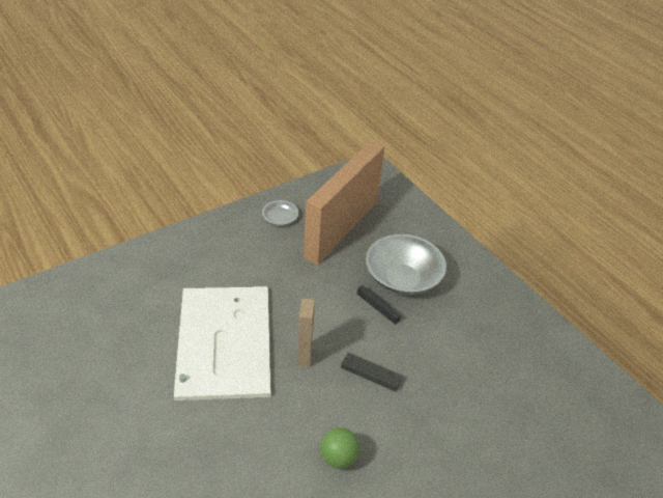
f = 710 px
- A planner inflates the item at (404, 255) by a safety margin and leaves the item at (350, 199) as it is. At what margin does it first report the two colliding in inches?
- 2.1 in
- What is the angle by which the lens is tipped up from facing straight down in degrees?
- 46°
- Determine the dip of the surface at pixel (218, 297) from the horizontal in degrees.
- 0°
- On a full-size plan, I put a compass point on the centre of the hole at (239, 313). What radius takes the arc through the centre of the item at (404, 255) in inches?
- 9.2 in
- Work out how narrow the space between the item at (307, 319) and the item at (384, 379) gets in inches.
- 1.5 in
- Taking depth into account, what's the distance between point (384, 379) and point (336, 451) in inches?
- 5.2 in
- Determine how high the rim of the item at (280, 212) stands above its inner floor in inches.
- 0.3 in
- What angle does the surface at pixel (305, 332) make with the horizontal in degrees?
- 90°
